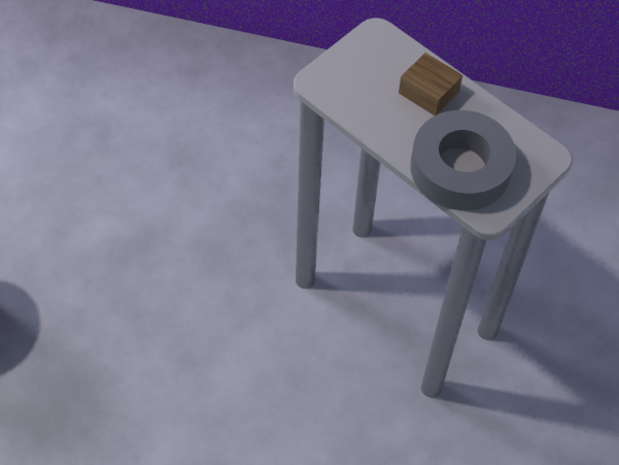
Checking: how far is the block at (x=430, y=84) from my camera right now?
Around 0.721 m
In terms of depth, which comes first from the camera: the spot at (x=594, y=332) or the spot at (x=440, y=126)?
The spot at (x=440, y=126)
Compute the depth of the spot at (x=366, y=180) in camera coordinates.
Around 0.906 m
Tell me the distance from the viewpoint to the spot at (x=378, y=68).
Around 0.749 m
